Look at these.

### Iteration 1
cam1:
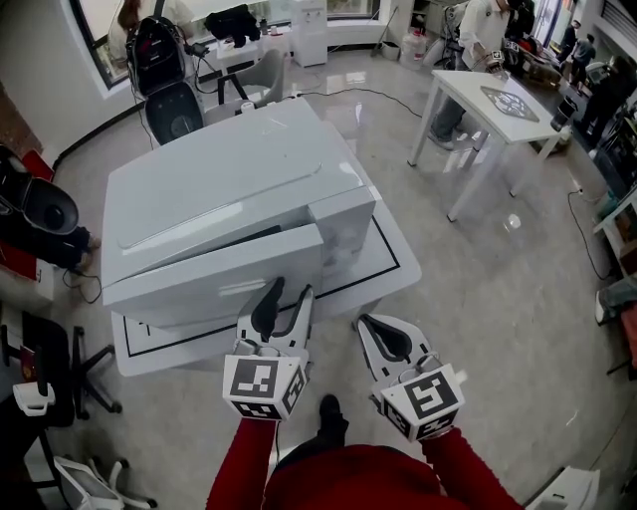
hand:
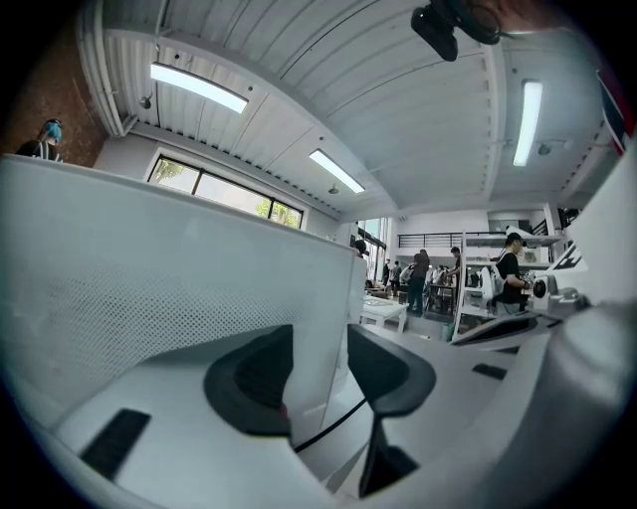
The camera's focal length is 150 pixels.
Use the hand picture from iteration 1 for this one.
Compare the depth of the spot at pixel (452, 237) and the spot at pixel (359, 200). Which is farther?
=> spot at pixel (452, 237)

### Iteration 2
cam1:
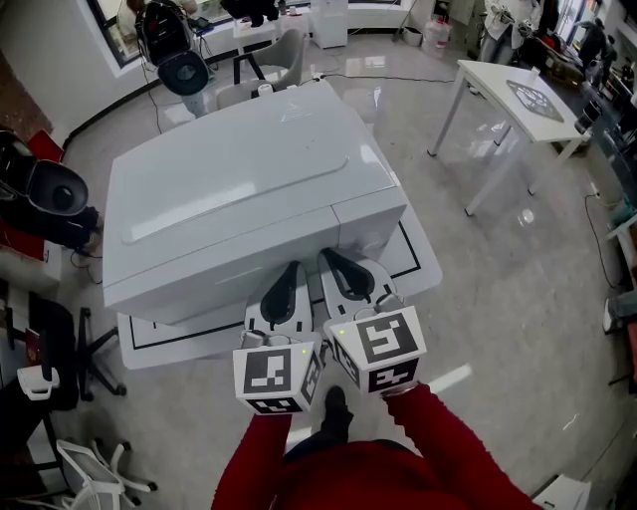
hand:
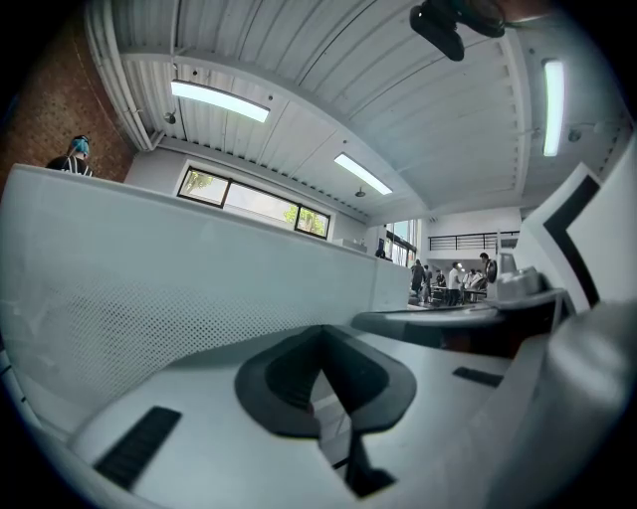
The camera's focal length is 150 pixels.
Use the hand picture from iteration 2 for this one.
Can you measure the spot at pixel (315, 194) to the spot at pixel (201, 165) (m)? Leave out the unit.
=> 2.43
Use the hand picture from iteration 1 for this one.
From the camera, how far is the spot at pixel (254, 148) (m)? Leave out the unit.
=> 2.11
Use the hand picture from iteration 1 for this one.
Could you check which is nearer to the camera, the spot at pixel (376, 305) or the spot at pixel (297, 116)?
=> spot at pixel (376, 305)
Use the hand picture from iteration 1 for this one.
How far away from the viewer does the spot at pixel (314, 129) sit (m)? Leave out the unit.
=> 1.71
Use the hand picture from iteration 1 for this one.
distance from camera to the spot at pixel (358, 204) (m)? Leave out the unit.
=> 3.79
